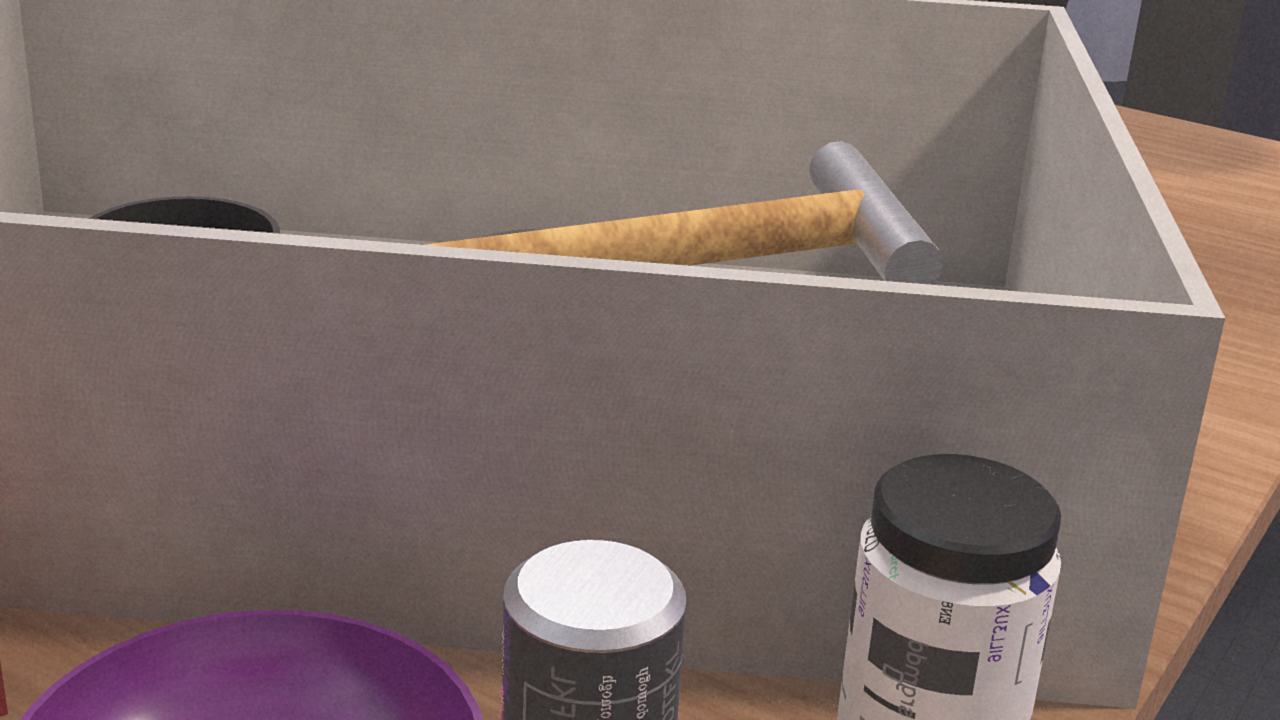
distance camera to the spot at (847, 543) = 0.65 metres
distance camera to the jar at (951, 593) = 0.56 metres
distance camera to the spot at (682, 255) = 0.77 metres
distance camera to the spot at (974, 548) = 0.55 metres
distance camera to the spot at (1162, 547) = 0.64 metres
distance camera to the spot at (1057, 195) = 0.88 metres
